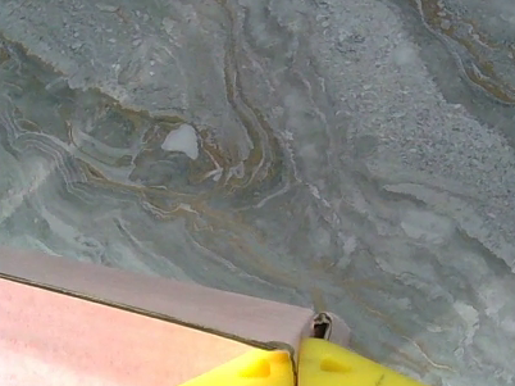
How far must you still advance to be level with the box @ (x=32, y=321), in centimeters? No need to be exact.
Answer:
2 cm in the pointing direction.
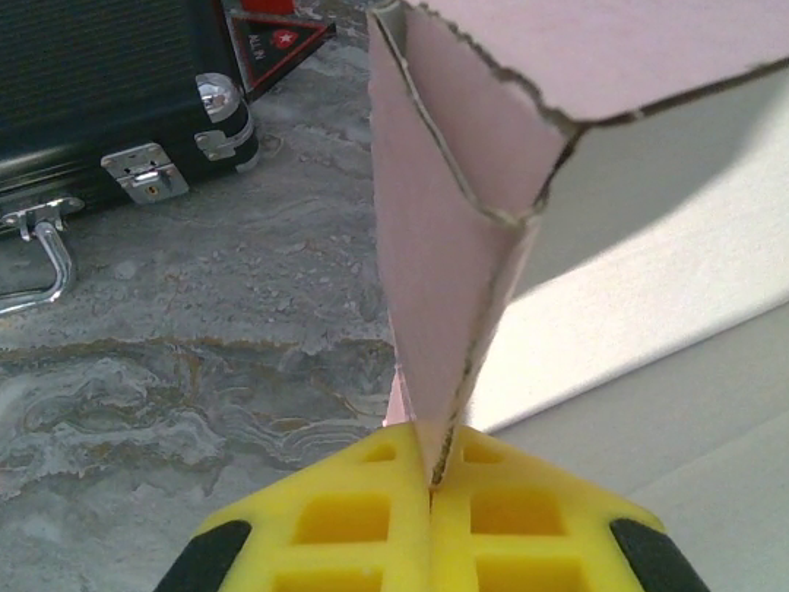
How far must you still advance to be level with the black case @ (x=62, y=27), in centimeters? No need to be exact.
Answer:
21 cm in the pointing direction.
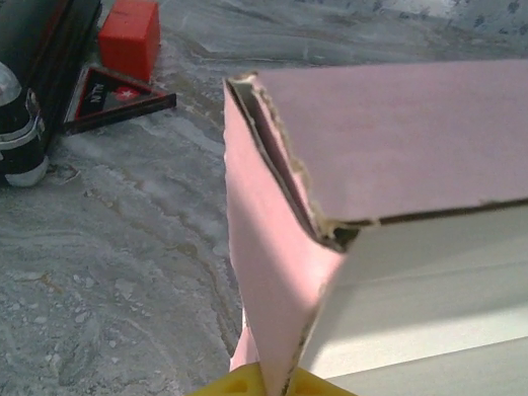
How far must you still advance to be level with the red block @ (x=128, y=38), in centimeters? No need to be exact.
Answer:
21 cm in the pointing direction.
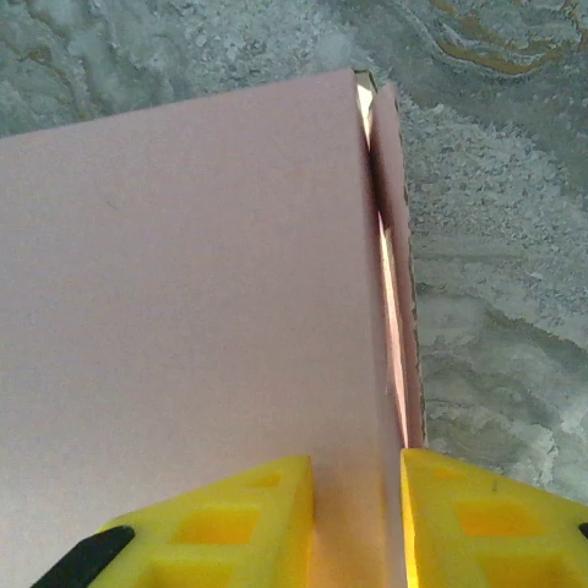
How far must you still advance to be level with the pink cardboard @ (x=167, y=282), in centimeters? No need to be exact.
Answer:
3 cm in the pointing direction.
